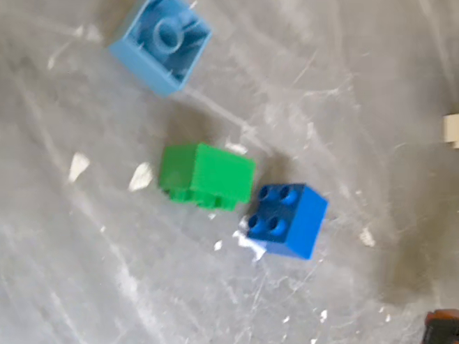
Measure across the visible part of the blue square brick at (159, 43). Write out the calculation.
Actual span: about 3.6 cm
Opposite edges: (134, 73), (190, 9)
Span in pixels = sqrt((190 - 134)^2 + (73 - 9)^2) = 85 px
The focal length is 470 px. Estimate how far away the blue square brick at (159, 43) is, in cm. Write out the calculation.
Distance = focal length * actual span / span in pixels = 470 * 3.6 / 85 = 19.9 cm
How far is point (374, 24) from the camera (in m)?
0.314
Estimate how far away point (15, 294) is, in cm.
18.6
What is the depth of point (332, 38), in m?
0.291
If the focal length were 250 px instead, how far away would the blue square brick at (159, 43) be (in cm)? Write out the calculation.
Distance = focal length * actual span / span in pixels = 250 * 3.6 / 85 = 10.6 cm
